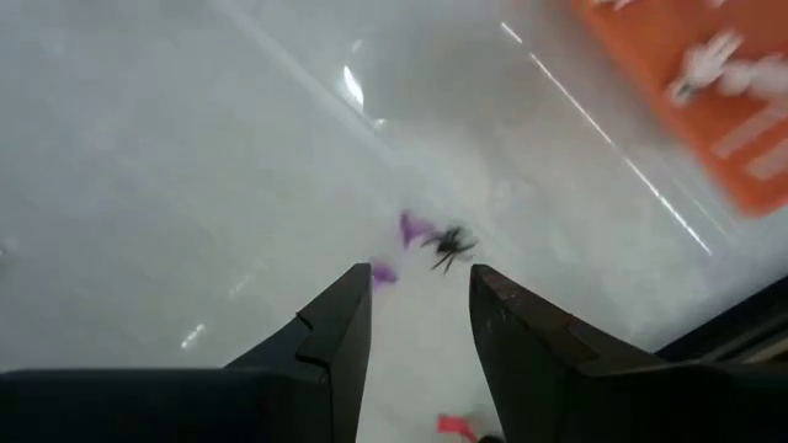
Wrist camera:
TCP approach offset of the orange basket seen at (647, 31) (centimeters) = 12
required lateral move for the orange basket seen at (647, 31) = right
